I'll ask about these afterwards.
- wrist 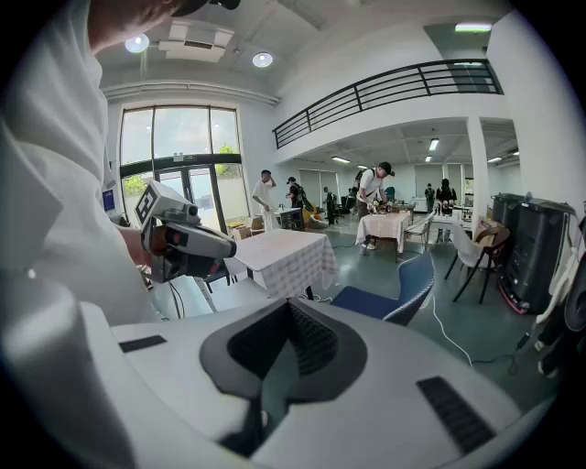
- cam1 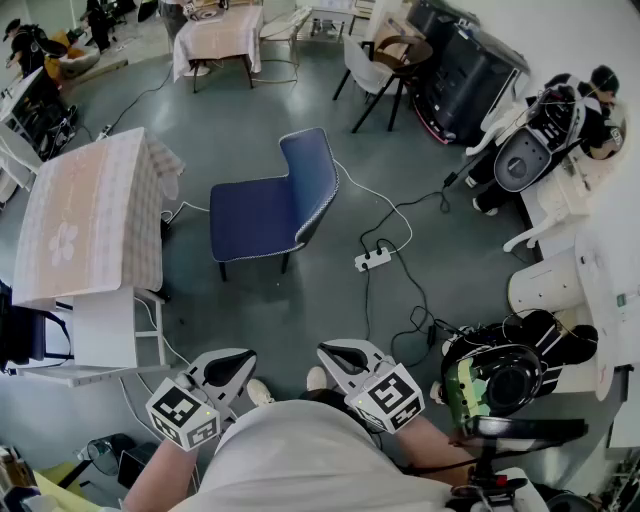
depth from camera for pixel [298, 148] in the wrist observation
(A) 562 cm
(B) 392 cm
(B)
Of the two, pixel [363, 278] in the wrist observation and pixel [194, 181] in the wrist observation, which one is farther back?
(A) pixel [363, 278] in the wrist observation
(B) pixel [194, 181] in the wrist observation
(B)
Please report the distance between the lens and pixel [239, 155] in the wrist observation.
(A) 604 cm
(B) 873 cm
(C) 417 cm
(C)
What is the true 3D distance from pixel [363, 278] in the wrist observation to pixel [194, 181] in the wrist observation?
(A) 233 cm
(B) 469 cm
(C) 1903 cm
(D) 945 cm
(B)
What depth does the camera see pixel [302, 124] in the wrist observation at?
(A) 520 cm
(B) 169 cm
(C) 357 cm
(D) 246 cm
(C)
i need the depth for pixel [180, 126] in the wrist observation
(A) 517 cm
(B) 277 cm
(B)
